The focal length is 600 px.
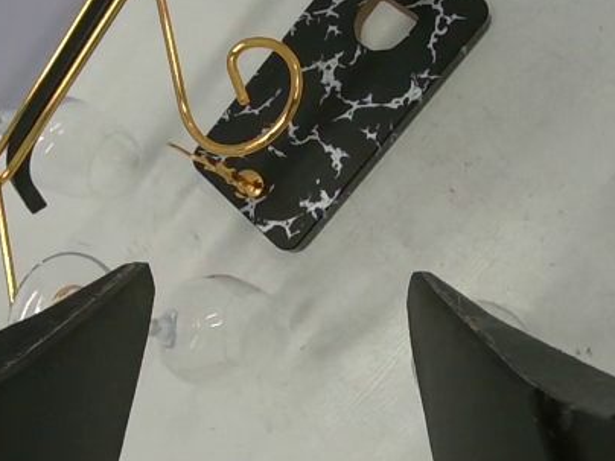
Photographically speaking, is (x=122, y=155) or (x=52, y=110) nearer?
(x=52, y=110)

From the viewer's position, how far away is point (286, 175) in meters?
0.512

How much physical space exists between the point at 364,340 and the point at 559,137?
0.218 meters

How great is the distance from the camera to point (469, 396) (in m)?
0.096

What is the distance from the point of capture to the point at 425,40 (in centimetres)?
48.5

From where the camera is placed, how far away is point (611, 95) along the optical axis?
1.462 feet

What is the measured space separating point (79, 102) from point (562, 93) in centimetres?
39.2

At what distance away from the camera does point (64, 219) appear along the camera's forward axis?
61.7 cm

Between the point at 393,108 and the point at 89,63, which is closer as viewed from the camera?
the point at 393,108

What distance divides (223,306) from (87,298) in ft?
0.968

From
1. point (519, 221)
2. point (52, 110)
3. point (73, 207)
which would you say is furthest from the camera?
point (73, 207)

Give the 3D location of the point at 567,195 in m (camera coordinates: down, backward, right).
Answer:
(-0.026, -0.447, 0.194)

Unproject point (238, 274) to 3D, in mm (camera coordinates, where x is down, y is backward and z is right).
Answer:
(39, -536, -62)

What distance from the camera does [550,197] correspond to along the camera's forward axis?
1.481ft

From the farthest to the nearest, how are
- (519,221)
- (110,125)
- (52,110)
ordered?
1. (110,125)
2. (519,221)
3. (52,110)

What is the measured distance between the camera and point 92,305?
11.4 centimetres

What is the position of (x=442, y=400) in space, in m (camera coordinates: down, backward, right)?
(0.032, -0.115, 0.026)

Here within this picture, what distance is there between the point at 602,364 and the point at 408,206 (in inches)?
7.13

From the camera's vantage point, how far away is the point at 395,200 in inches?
19.44

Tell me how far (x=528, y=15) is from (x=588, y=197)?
15.4 centimetres

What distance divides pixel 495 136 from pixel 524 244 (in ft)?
0.289

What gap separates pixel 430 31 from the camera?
0.485m

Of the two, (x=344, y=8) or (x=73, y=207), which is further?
(x=73, y=207)
